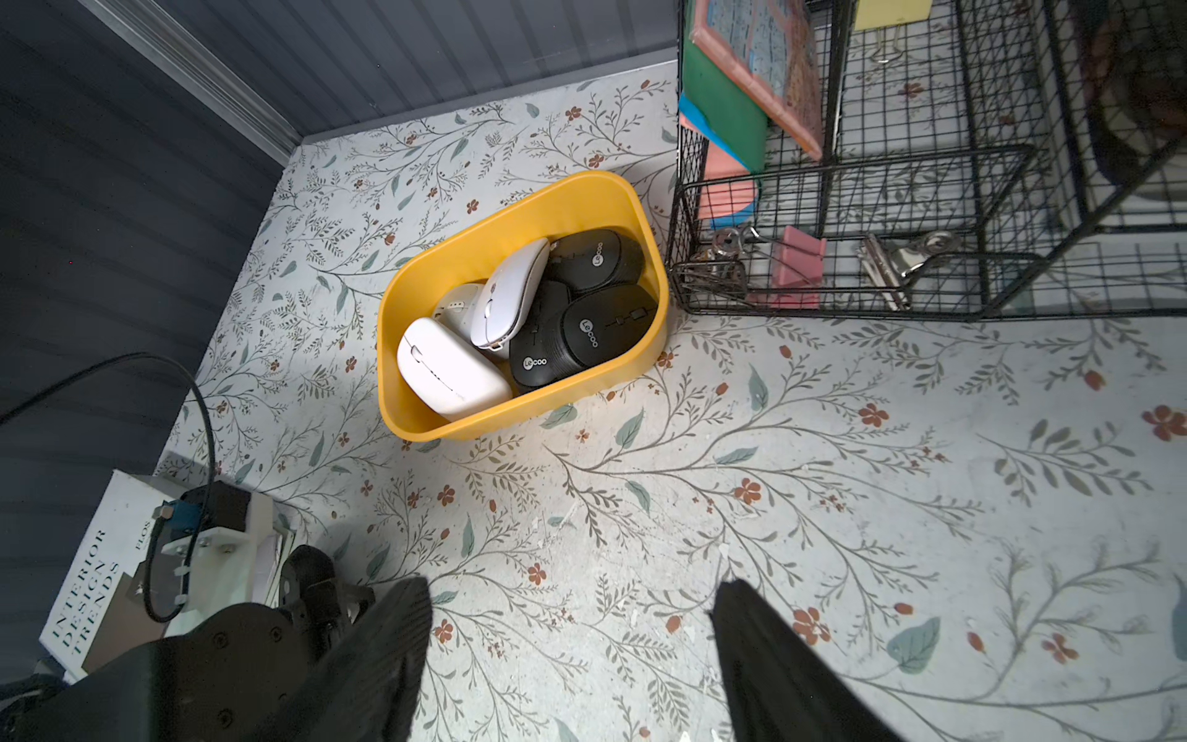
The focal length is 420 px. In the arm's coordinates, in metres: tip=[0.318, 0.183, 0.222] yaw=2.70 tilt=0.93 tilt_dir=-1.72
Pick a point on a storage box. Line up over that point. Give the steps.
Storage box: at (546, 402)
Spot straight below the gripper: (693, 572)
Gap right in the image: about -0.090 m
Gap up in the image: about 0.107 m
Image right, in the arm's axes = (cos(yaw), sin(yaw)) = (cos(2.70), sin(2.70)) = (-0.904, 0.427)
Image up, in the arm's axes = (-sin(yaw), cos(yaw)) = (-0.427, -0.904)
Move = gap right * image right + gap up * image up = -0.090 * (-0.904, 0.427) + 0.107 * (-0.427, -0.904) = (0.036, -0.135) m
New position = tip + move = (0.318, 0.183) + (0.036, -0.135) = (0.354, 0.048) m
Distance to move = sqrt(0.036^2 + (-0.135)^2) = 0.140 m
Already lined up (within 0.02 m)? 0.140 >= 0.02, so no
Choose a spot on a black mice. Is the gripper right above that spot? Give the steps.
Black mice: at (603, 328)
Spot straight below the gripper: (693, 572)
Gap right in the image: about -0.042 m
Gap up in the image: about 0.152 m
Image right, in the arm's axes = (cos(yaw), sin(yaw)) = (cos(2.70), sin(2.70)) = (-0.904, 0.427)
Image up, in the arm's axes = (-sin(yaw), cos(yaw)) = (-0.427, -0.904)
Move = gap right * image right + gap up * image up = -0.042 * (-0.904, 0.427) + 0.152 * (-0.427, -0.904) = (-0.027, -0.155) m
New position = tip + move = (0.318, 0.183) + (-0.027, -0.155) = (0.291, 0.028) m
Distance to move = sqrt((-0.027)^2 + (-0.155)^2) = 0.157 m
Lined up (within 0.02 m)? 0.157 >= 0.02, so no
